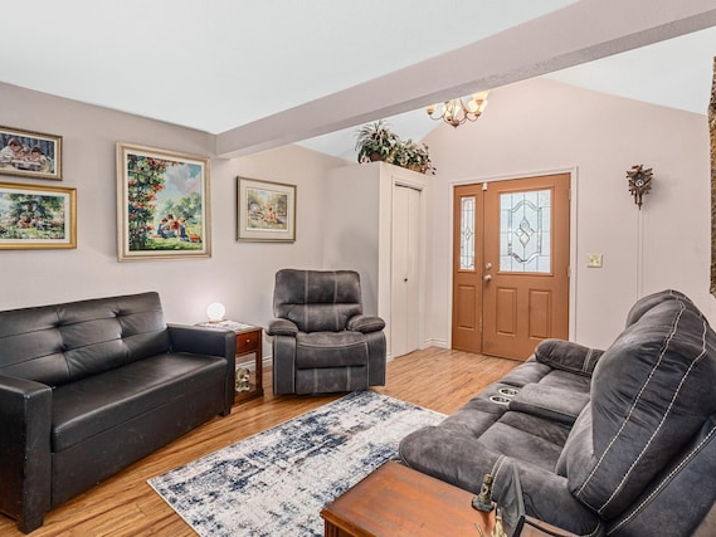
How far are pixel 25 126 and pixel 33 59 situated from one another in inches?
22.2

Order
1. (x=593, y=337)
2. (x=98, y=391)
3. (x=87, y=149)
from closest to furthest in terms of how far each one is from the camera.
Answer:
(x=98, y=391), (x=87, y=149), (x=593, y=337)

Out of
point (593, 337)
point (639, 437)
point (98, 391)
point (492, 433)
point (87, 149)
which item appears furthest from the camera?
point (593, 337)

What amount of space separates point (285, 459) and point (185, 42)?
238 centimetres

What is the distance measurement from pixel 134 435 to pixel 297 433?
0.96m

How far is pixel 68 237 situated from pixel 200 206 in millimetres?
1033

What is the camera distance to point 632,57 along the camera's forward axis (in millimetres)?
2597

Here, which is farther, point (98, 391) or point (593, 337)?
point (593, 337)

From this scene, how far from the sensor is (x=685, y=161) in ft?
11.0

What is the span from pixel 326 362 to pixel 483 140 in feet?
10.1

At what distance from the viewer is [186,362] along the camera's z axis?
267 centimetres

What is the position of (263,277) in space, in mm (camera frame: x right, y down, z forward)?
(-983, 91, 4092)

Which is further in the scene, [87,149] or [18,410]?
[87,149]

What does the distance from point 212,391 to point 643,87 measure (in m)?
3.93

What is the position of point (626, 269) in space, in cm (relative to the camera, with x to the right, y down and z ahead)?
(249, 1, 366)

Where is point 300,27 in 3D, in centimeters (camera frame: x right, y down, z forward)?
(-29, -122, 200)

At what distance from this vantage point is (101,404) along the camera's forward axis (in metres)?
2.01

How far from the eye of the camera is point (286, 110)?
3.03 m

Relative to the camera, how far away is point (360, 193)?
427cm

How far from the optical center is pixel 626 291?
367cm

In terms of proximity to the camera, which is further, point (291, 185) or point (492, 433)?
point (291, 185)

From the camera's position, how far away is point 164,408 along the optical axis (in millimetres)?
2336

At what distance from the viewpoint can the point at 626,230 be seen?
3.65m
